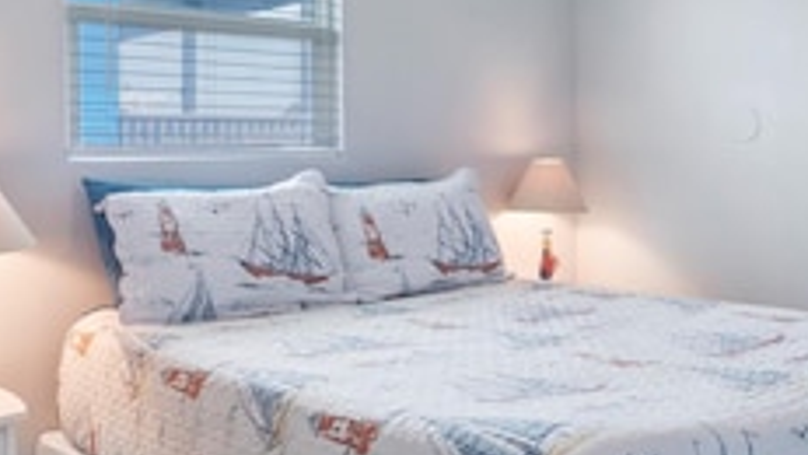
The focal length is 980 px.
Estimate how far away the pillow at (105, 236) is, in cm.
291.1
